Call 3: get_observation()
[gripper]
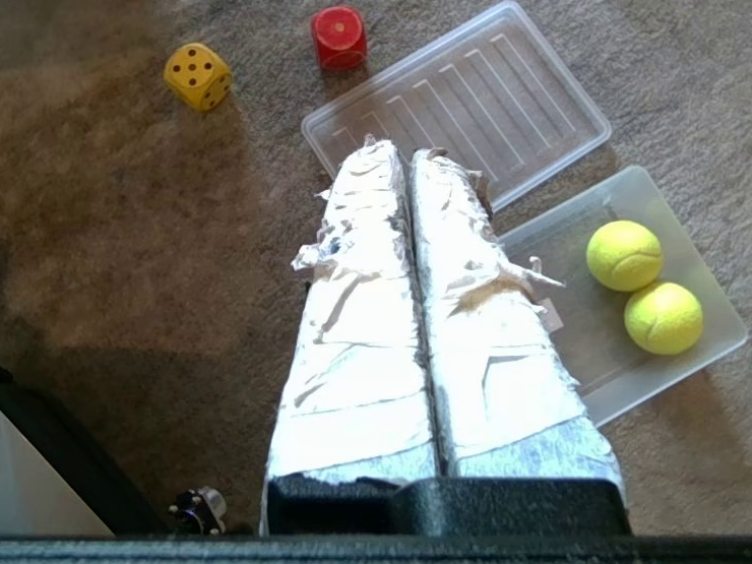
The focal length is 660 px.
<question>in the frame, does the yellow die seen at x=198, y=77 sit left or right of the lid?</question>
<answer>left</answer>
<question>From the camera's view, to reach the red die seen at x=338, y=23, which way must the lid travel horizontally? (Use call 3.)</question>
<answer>left</answer>
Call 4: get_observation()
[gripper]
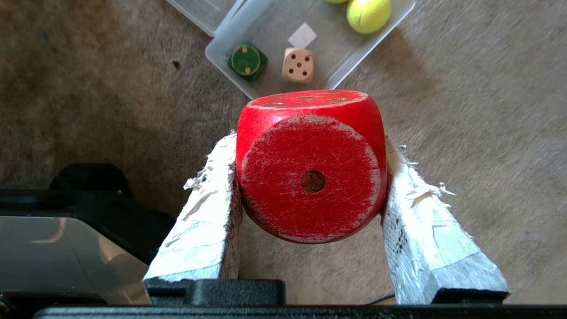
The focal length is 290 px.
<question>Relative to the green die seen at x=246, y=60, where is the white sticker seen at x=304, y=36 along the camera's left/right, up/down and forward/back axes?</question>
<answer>9.1 cm right, 5.5 cm up, 4.0 cm forward</answer>
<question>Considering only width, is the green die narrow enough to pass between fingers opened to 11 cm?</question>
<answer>yep</answer>
